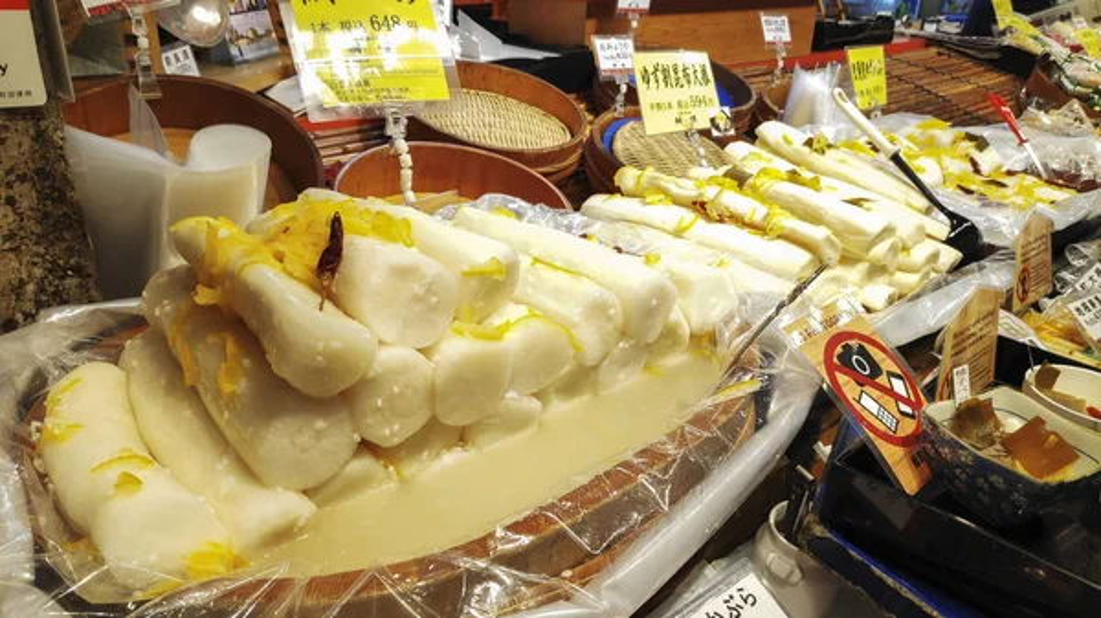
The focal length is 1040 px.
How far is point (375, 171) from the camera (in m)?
1.353
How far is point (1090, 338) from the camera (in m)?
1.355
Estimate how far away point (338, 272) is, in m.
0.845
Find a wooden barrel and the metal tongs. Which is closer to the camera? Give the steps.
Wooden barrel: at (206, 112), depth ≈ 130.8 cm
Metal tongs: at (956, 222), depth ≈ 161.9 cm
Comparison: 130.8 < 161.9
Answer: wooden barrel
